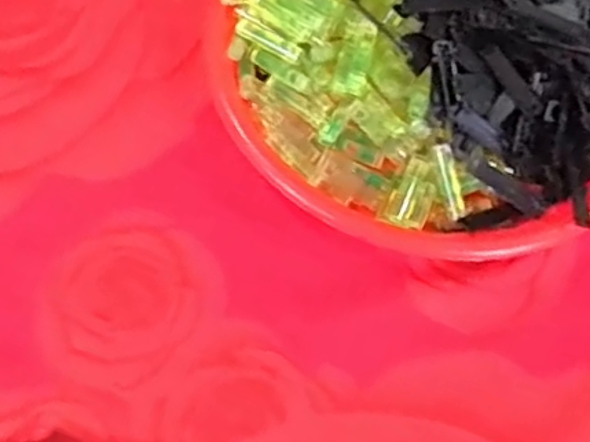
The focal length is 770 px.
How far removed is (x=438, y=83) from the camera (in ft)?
1.330

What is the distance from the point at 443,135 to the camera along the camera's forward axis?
0.409 meters

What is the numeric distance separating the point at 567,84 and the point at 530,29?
3.6 cm

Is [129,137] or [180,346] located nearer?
[180,346]

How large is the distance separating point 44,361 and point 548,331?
25.5 centimetres

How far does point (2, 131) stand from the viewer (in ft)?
1.403

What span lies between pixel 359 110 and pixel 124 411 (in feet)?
0.652

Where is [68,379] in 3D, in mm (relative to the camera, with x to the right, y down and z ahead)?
(-111, 78, 372)

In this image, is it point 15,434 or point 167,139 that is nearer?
point 15,434

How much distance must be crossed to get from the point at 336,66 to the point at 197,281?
0.139 meters

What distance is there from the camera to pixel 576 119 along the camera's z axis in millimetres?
411

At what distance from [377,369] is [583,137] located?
6.28 inches

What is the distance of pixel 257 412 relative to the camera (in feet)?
1.212

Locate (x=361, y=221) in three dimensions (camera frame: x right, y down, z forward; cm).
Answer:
(3.4, 0.0, 41.2)

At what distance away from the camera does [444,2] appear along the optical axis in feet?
1.348

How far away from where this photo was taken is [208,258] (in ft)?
1.319

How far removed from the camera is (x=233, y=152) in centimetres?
42.3

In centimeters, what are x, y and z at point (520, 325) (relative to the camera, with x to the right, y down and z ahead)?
(11.5, 5.3, 40.8)

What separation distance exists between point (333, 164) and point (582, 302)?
147mm

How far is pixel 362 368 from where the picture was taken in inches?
15.14
